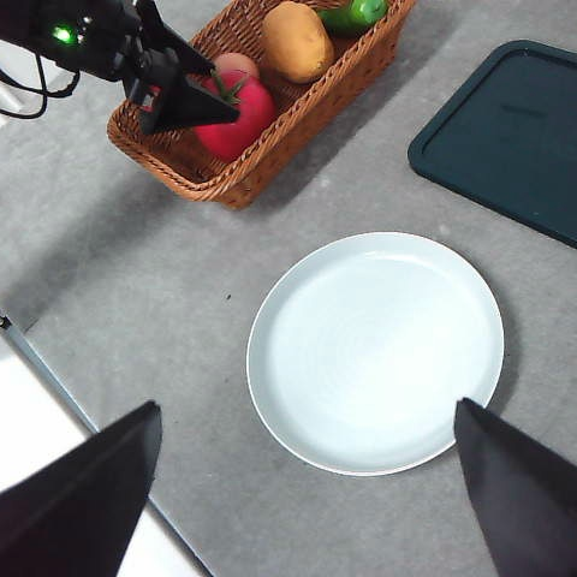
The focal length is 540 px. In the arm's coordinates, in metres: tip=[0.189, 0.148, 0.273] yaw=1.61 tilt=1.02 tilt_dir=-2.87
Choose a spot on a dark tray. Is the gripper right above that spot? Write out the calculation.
Dark tray: pixel (560, 138)
Where the gripper would land: (456, 567)
Error right in the picture ≈ 0.127 m
Error up in the picture ≈ 0.296 m
Picture right, in the arm's axes = (cos(yaw), sin(yaw)) = (cos(1.61), sin(1.61)) = (-0.039, 0.999)
Picture up, in the arm's axes = (-sin(yaw), cos(yaw)) = (-0.999, -0.039)
Move = error right × picture right + error up × picture up = 0.127 × (-0.039, 0.999) + 0.296 × (-0.999, -0.039) = (-0.301, 0.115) m
Goal = tip + move = (0.189, 0.148) + (-0.301, 0.115) = (-0.112, 0.263) m
Distance to move = √((-0.301)² + 0.115²) = 0.322 m
Lined up (within 0.02 m)? 0.322 ≥ 0.02, so no
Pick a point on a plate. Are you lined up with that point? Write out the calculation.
Plate: pixel (379, 331)
Where the gripper would land: (456, 567)
Error right in the picture ≈ -0.031 m
Error up in the picture ≈ 0.155 m
Picture right, in the arm's axes = (cos(yaw), sin(yaw)) = (cos(1.61), sin(1.61)) = (-0.039, 0.999)
Picture up, in the arm's axes = (-sin(yaw), cos(yaw)) = (-0.999, -0.039)
Move = error right × picture right + error up × picture up = -0.031 × (-0.039, 0.999) + 0.155 × (-0.999, -0.039) = (-0.154, -0.037) m
Goal = tip + move = (0.189, 0.148) + (-0.154, -0.037) = (0.035, 0.111) m
Distance to move = √((-0.154)² + (-0.037)²) = 0.158 m
Lined up (within 0.02 m)? 0.158 ≥ 0.02, so no
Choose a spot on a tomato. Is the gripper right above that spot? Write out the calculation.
Tomato: pixel (227, 141)
Where the gripper would land: (456, 567)
Error right in the picture ≈ -0.141 m
Error up in the picture ≈ 0.337 m
Picture right, in the arm's axes = (cos(yaw), sin(yaw)) = (cos(1.61), sin(1.61)) = (-0.039, 0.999)
Picture up, in the arm's axes = (-sin(yaw), cos(yaw)) = (-0.999, -0.039)
Move = error right × picture right + error up × picture up = -0.141 × (-0.039, 0.999) + 0.337 × (-0.999, -0.039) = (-0.331, -0.154) m
Goal = tip + move = (0.189, 0.148) + (-0.331, -0.154) = (-0.142, -0.006) m
Distance to move = √((-0.331)² + (-0.154)²) = 0.365 m
Lined up (within 0.02 m)? 0.365 ≥ 0.02, so no
